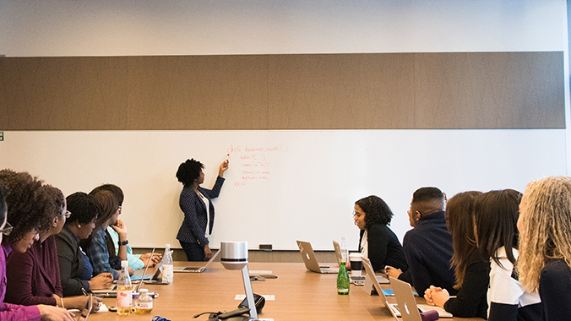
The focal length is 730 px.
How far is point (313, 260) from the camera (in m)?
5.543
